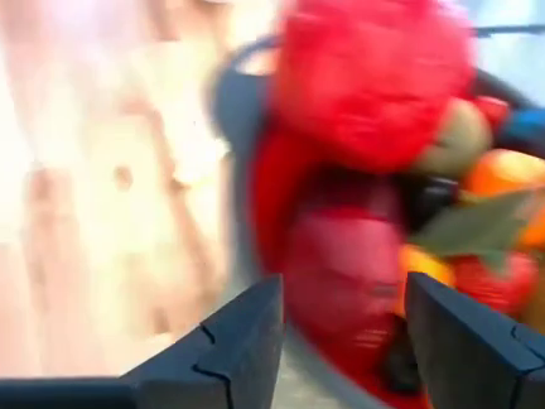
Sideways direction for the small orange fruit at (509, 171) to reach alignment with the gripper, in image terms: left.
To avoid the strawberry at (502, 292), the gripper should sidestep left.
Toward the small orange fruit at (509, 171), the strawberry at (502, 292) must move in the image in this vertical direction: up.
